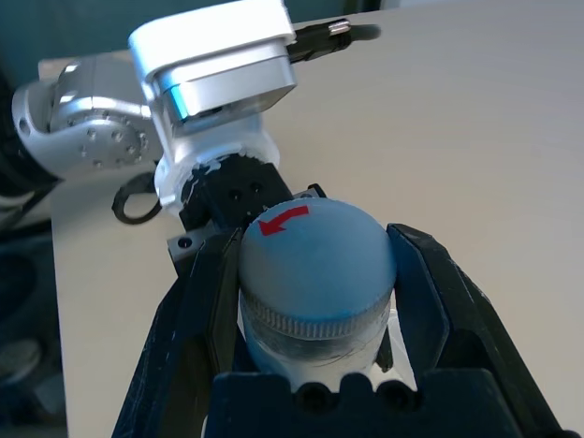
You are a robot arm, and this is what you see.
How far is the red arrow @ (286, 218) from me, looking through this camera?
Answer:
130 millimeters
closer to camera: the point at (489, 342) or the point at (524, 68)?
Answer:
the point at (489, 342)
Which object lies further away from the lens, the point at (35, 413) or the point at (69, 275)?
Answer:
the point at (35, 413)
